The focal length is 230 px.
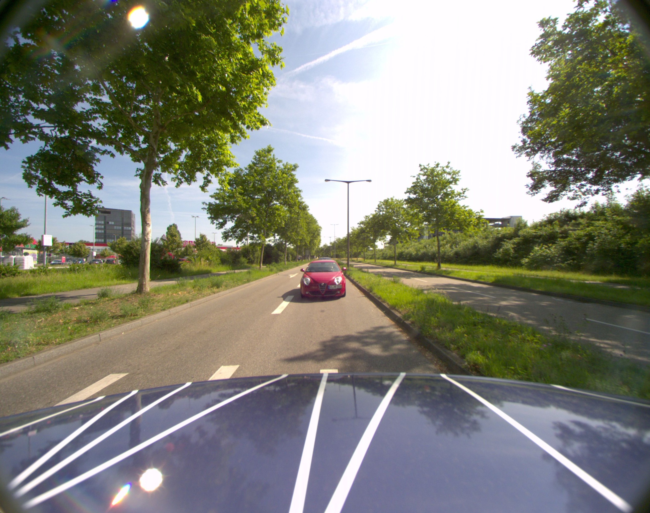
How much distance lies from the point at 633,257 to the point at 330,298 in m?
24.4

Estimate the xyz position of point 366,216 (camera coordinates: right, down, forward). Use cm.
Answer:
(944, -1017, 5439)

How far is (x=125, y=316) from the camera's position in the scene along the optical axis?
5698 millimetres

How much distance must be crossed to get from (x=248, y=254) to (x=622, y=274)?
4287cm

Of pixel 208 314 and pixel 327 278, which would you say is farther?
pixel 327 278

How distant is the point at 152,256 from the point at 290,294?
15.3m

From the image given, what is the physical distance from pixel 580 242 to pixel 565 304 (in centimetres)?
1931

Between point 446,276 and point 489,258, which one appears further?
point 489,258

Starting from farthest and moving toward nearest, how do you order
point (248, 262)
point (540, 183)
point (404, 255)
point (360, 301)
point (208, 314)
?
point (404, 255) → point (248, 262) → point (540, 183) → point (360, 301) → point (208, 314)

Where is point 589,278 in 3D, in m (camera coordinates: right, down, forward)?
(17.24, 1.30, 14.93)

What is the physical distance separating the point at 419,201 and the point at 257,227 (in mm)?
15725

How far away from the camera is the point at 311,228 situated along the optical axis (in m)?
51.7

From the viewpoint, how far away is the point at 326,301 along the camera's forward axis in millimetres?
8598

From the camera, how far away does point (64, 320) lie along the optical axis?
6.00 metres

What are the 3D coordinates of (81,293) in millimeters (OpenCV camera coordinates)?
(-11797, 1679, 10994)

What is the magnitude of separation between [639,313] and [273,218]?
72.6 feet

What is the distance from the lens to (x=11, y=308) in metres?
7.84

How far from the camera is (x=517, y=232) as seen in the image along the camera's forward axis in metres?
32.9

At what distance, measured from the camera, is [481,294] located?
10.5 meters

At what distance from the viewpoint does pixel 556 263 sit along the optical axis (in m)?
22.4

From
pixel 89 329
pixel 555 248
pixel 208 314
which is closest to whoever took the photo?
pixel 89 329

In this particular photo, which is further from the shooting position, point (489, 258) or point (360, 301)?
point (489, 258)

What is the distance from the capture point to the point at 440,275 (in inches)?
765
